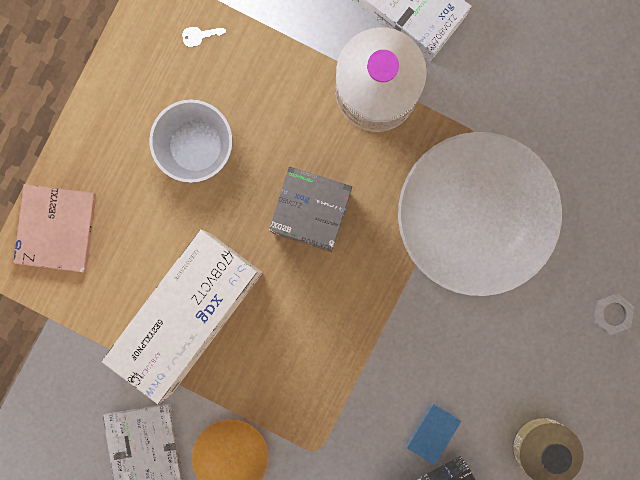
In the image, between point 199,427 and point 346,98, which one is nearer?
point 346,98

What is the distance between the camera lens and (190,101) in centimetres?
246.6

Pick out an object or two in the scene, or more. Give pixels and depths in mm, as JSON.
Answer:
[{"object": "box", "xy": [54, 228], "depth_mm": 2528}]

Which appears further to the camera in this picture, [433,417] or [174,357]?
[433,417]

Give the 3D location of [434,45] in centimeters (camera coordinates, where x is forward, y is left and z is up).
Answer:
(245.9, -11.8, 20.0)

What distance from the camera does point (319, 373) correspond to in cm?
255.3

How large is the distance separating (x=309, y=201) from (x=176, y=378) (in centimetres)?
21.7

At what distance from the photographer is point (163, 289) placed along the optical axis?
2.341 meters

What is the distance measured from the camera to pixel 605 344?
2553 millimetres

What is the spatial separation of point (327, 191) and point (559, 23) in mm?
377

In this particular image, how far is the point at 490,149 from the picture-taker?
99.85 inches

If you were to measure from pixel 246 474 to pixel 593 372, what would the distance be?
1.276 ft

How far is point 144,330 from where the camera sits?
92.16 inches

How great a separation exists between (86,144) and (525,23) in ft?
1.601

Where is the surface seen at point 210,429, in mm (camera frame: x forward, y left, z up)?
(2499, 115, -198)

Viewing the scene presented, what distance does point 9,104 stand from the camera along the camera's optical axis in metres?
3.282

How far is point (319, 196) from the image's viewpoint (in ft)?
7.692
